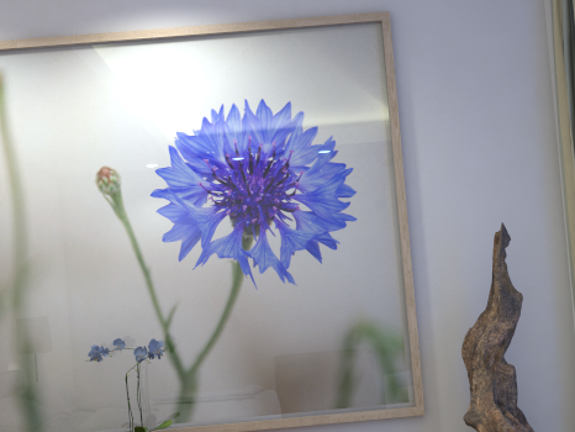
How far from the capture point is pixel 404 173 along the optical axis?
13.0ft

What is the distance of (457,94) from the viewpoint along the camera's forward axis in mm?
3983

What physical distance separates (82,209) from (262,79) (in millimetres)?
797

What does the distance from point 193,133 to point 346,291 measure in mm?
792

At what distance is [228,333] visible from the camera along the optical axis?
154 inches

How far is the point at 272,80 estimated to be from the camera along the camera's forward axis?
157 inches

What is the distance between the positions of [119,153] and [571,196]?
5.35ft

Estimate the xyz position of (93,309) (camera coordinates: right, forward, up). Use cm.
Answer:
(-69, 392, -33)

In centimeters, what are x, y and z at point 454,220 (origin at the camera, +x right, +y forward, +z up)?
(61, 395, -2)

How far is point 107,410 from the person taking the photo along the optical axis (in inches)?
153

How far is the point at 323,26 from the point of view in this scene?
3990 mm

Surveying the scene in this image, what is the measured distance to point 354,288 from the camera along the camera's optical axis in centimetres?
392

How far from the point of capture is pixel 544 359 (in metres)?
3.92

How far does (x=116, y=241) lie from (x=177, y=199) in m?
0.26

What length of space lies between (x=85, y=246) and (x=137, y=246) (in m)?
0.18

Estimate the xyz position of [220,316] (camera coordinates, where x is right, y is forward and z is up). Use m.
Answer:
(-0.24, 3.92, -0.36)

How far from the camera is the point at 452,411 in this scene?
390cm

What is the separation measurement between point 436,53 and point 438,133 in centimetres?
29
